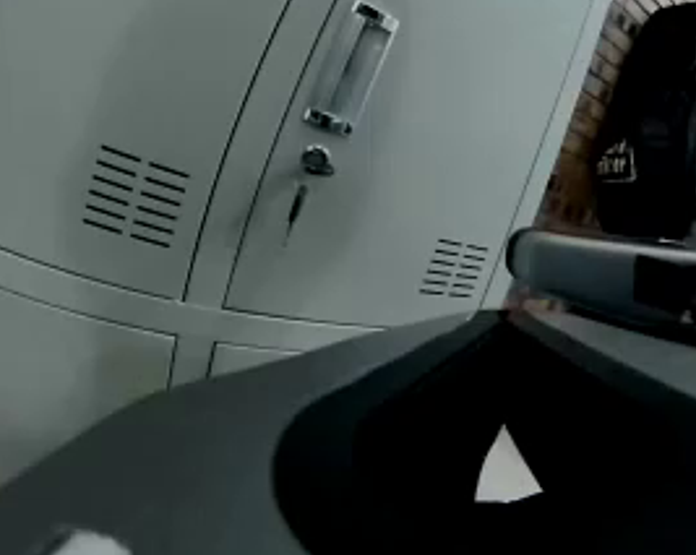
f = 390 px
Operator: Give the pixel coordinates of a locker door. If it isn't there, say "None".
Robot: x=389, y=95
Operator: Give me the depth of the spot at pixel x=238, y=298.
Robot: 35.1cm
